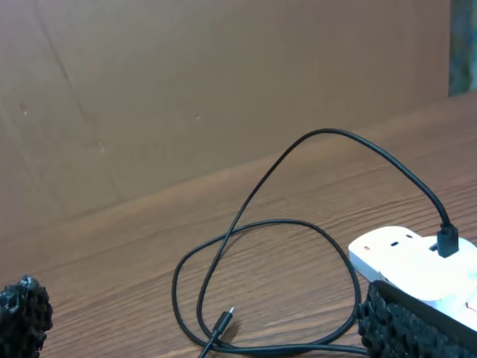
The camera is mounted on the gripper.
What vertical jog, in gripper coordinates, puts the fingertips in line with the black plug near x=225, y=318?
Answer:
down 17.5 centimeters
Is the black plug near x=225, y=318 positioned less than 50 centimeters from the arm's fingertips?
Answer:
yes
